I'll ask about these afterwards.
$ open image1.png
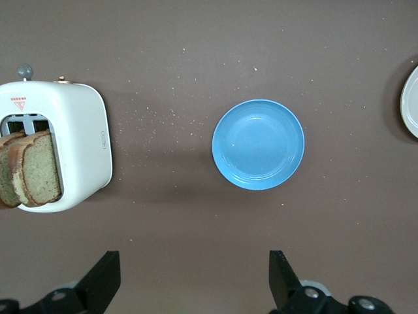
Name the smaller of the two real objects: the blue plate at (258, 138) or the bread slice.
the bread slice
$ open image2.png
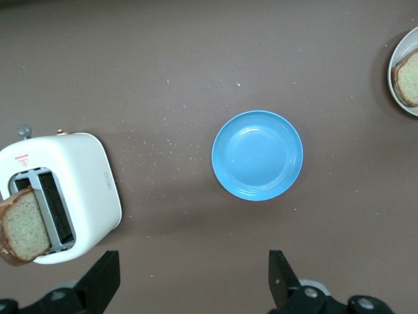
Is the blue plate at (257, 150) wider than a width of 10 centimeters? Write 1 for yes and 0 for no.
1
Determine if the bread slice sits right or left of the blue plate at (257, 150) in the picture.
left
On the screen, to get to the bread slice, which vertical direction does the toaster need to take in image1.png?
down
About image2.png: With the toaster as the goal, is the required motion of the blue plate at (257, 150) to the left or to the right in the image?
left
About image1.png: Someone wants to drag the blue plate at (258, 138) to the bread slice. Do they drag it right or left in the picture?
left
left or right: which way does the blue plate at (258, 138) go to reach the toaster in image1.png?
left
